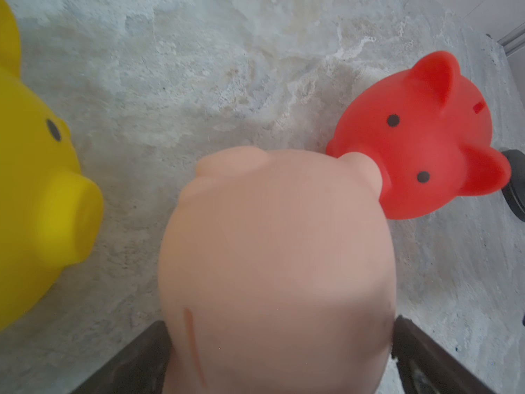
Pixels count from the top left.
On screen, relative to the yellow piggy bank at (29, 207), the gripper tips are lower.
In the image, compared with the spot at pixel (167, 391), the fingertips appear higher.
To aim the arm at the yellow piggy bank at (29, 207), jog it 7.4 centimetres to the left and 5.4 centimetres up.
